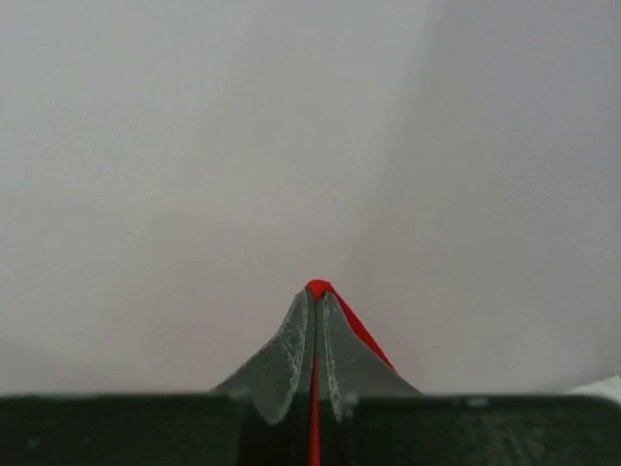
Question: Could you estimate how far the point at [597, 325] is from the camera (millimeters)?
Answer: Its depth is about 685 millimeters.

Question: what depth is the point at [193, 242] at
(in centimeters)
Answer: Approximately 57.8 centimeters.

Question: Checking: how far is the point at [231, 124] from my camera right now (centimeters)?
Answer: 50.8 centimeters from the camera.

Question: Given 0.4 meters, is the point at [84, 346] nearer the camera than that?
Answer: no

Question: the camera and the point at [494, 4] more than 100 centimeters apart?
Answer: no

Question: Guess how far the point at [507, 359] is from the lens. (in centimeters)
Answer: Maybe 70.9 centimeters.

